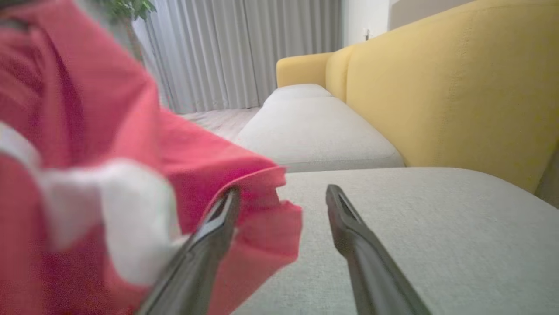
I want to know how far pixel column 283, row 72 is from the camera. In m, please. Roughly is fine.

Roughly 2.7 m from the viewpoint.

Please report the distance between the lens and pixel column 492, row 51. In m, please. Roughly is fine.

I'd estimate 0.4 m.

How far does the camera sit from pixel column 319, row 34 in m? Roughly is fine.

Looks like 3.2 m.

